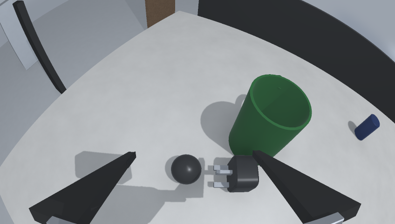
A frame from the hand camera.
3D distance between the charger seen at 238,174 and the mug seen at 277,109: 11 cm
the mug seen at 277,109 observed depth: 23 cm
spatial distance the cylinder seen at 367,127 to the ball seen at 185,169: 35 cm
